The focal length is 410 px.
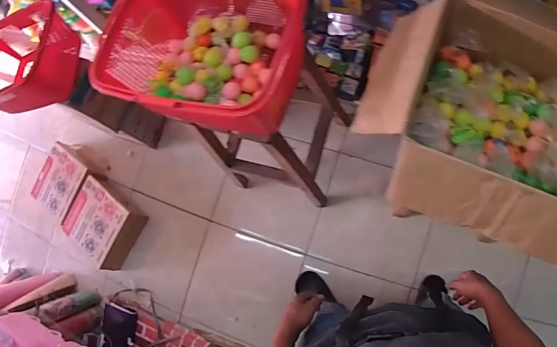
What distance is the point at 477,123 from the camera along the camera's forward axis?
67.9 centimetres

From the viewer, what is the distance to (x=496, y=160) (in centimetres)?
64.3

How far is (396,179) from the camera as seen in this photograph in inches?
25.07

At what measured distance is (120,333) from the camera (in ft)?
4.690

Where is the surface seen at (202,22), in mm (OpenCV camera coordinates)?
(-172, -325, 827)

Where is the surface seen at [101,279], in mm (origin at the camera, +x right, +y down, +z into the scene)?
(-820, 472, 1682)

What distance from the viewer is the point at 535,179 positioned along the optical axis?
2.043ft

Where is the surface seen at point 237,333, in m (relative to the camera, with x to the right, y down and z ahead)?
(-0.166, 0.594, 1.421)

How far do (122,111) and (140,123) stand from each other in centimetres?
13.5

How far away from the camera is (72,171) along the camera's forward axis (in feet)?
5.152

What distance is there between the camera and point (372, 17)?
1347 millimetres

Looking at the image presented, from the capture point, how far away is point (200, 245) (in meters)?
1.564

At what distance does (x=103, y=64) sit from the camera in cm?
74.0

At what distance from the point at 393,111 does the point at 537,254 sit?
354 mm
